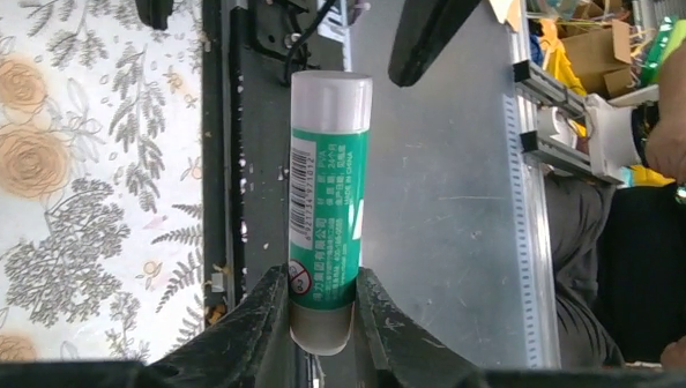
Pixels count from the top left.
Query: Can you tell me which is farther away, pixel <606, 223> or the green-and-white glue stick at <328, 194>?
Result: Pixel <606, 223>.
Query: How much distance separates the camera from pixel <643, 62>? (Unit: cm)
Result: 301.9 centimetres.
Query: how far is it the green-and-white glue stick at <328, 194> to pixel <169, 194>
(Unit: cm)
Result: 23.0 centimetres.
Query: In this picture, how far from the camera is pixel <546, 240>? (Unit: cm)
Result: 78.8 centimetres.
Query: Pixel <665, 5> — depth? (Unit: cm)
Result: 354.9 centimetres.
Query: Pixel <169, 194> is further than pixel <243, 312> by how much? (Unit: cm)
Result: 21.9 centimetres.
